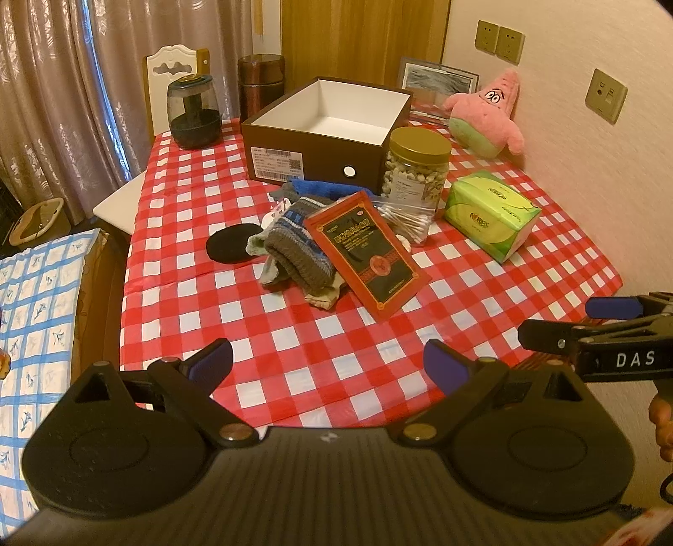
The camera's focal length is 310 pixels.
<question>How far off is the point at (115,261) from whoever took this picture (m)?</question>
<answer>0.985 m</answer>
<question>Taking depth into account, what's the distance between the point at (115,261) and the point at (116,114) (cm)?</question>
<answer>87.3 cm</answer>
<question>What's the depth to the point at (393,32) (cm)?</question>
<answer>69.0 cm</answer>
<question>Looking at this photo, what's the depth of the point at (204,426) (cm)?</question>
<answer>6.0 cm</answer>
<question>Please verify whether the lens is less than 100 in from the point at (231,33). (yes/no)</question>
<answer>Yes</answer>
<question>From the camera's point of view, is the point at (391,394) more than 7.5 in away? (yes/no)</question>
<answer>Yes</answer>
